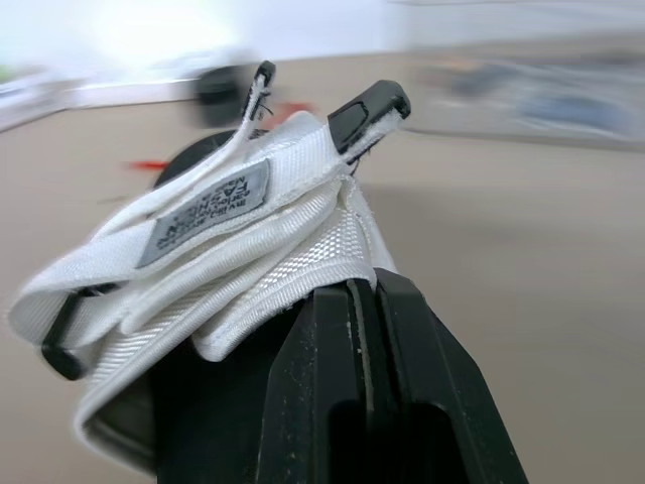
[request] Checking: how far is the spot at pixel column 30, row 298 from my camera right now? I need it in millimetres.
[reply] 110 millimetres.
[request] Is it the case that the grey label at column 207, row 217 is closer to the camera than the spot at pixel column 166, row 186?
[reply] Yep.
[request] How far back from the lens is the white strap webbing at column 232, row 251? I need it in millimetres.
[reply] 95 millimetres.
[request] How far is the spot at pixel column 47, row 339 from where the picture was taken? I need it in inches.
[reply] 4.3 inches.
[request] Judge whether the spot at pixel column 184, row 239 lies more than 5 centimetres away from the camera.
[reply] Yep.
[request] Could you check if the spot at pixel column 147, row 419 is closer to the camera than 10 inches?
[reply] Yep.
